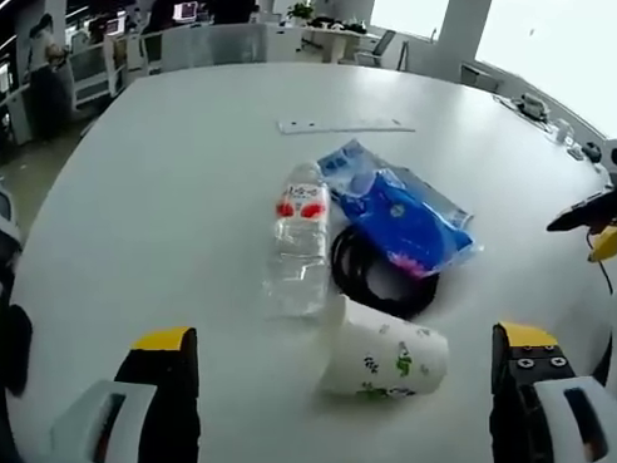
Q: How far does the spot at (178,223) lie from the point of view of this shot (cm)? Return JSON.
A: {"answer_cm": 27.5}
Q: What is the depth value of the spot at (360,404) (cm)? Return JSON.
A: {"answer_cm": 16.7}
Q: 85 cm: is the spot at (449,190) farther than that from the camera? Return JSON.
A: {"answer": false}
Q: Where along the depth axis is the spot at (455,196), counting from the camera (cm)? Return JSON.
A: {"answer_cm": 35.4}
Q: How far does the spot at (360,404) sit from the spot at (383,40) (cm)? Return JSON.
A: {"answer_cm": 321.3}
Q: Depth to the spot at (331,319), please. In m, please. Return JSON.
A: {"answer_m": 0.217}
